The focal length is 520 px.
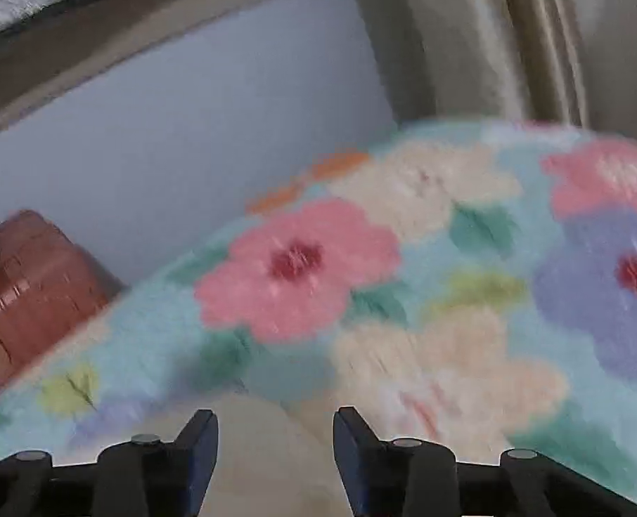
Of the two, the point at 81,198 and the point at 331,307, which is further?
the point at 81,198

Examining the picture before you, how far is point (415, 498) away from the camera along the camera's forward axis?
0.077 metres

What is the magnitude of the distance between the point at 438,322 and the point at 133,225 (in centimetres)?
61.5

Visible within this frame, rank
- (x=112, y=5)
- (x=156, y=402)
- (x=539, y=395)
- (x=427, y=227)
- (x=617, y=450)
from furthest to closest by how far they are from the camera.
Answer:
(x=112, y=5), (x=427, y=227), (x=156, y=402), (x=539, y=395), (x=617, y=450)

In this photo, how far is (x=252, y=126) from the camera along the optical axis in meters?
0.900

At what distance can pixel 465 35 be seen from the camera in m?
0.755

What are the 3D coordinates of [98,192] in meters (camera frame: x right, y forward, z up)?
(-0.333, 0.756, 0.106)

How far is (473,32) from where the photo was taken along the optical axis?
0.749 meters

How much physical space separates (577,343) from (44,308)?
45.9 cm

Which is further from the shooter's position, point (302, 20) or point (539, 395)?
point (302, 20)

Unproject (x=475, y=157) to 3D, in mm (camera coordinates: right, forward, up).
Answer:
(147, 472, 95)

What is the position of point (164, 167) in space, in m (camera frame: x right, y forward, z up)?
(-0.243, 0.814, 0.149)

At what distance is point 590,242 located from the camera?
33.3 centimetres

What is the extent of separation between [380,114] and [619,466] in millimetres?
963

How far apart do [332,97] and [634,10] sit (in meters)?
0.642

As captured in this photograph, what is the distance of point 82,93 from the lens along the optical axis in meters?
0.700

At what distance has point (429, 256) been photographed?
0.376 metres

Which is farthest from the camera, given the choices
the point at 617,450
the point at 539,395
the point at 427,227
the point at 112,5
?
the point at 112,5

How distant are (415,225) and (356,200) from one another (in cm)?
7.7

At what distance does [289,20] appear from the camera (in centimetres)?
89.2

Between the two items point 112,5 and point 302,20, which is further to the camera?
point 302,20

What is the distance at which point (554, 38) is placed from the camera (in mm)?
805

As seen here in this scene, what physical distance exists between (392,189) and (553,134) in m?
0.175
